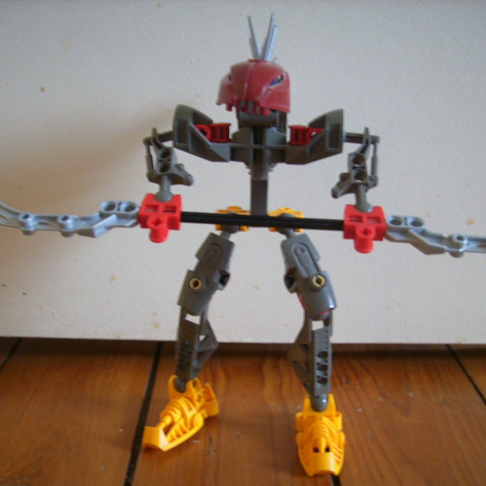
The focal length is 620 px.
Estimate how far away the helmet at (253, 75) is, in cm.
26.6
